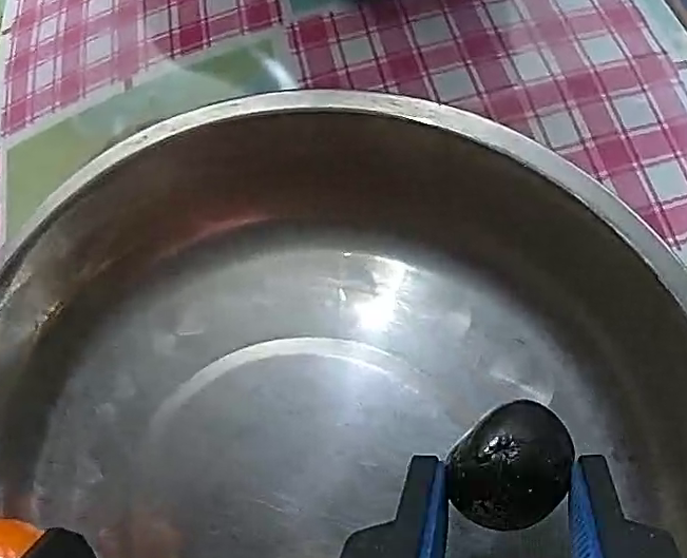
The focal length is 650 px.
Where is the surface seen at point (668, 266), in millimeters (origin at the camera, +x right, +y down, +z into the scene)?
(74, -3, 136)

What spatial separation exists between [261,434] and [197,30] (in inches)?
5.81

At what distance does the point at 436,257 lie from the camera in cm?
17.6

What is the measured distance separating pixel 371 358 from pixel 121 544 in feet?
0.31

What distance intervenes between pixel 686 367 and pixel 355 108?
10.5cm

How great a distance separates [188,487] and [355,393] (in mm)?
56

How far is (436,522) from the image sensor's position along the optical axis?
0.313 ft

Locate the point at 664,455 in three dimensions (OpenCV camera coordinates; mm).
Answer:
(78, 44, 141)

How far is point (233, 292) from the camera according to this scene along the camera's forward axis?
0.622 feet

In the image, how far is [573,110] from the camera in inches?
7.45

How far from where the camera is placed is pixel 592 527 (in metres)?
0.09

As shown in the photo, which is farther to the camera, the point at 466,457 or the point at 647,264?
the point at 647,264

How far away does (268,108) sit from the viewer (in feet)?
0.56

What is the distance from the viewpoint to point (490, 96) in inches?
7.72

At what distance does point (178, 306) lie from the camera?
191 mm

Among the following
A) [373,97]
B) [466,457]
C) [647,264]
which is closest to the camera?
[466,457]

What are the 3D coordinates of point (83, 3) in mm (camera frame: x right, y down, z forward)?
(-118, -116, 247)

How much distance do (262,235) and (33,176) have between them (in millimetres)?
102

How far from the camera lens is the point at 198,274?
0.19 metres

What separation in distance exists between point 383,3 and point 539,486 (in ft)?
0.57

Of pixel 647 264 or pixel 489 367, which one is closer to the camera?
pixel 647 264

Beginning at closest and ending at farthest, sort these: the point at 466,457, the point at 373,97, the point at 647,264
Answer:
the point at 466,457
the point at 647,264
the point at 373,97
